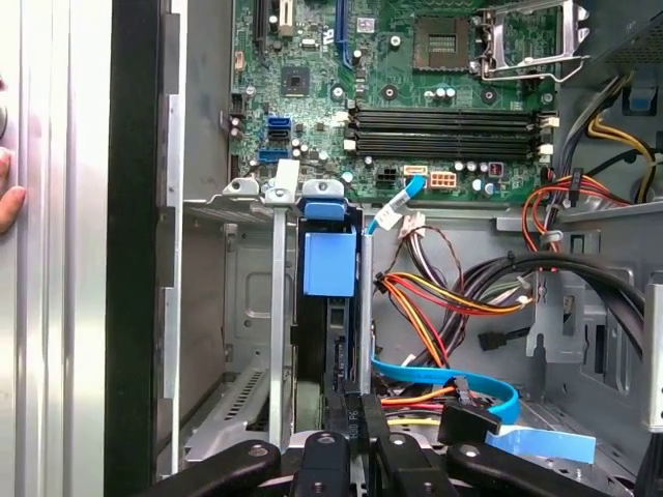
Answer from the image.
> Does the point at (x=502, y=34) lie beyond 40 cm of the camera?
Nope.
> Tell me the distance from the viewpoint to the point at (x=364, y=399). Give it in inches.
5.7 in.
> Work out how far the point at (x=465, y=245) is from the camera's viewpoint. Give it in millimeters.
317 mm.
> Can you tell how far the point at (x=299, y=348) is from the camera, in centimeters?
17.4 cm.
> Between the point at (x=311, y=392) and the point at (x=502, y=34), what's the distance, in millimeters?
288 mm.
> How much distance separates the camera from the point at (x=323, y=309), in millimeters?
173 mm.
